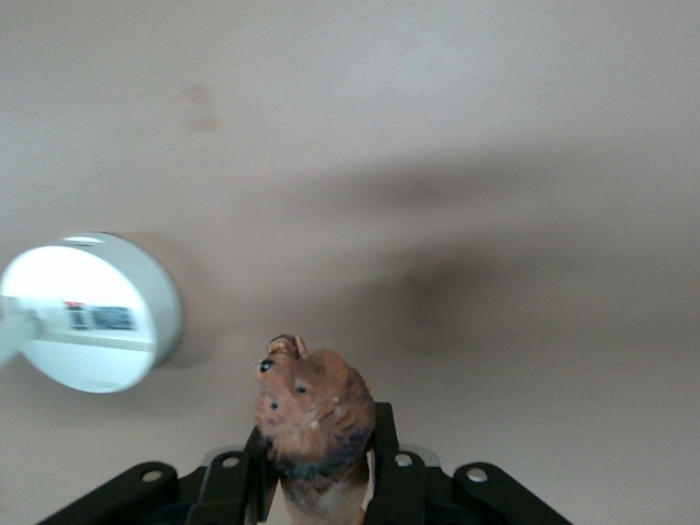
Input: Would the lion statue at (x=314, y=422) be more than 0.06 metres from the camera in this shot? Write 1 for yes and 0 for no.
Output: 1
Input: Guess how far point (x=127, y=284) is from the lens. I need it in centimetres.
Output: 28.7 centimetres
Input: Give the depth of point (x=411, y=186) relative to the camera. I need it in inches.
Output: 10.7 inches
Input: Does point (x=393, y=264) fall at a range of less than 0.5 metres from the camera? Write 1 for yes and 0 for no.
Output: 1
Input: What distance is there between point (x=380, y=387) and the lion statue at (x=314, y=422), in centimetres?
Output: 21.9 centimetres
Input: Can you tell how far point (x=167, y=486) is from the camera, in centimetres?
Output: 10.7 centimetres
